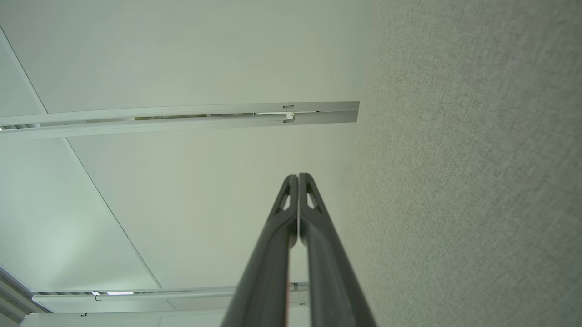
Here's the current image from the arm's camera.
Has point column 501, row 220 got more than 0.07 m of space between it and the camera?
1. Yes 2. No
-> 1
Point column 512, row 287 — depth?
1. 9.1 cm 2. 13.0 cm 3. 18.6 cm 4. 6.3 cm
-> 2
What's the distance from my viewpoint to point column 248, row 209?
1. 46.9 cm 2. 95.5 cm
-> 2
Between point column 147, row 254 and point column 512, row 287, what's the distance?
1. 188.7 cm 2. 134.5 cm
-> 2
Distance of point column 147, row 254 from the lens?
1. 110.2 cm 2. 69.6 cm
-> 1
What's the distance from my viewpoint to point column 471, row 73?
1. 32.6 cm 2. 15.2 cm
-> 2
